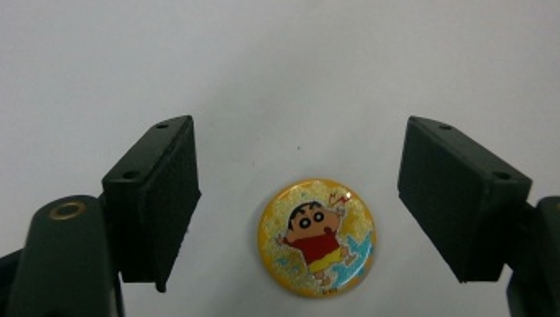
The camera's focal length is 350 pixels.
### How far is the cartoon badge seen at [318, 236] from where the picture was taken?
~132 millimeters

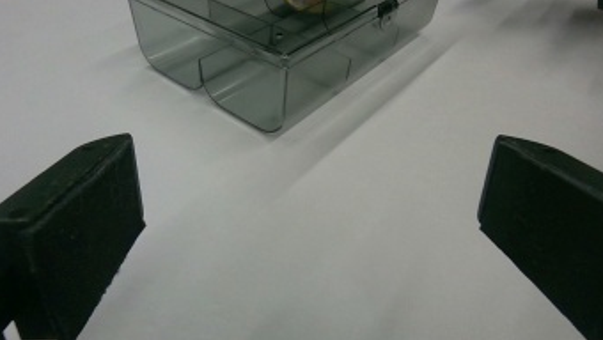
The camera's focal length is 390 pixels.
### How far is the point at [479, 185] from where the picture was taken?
~194 millimeters

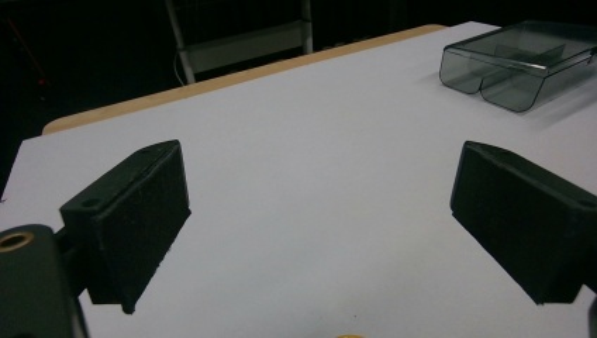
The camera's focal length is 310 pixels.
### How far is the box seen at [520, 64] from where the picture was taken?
~329 millimeters

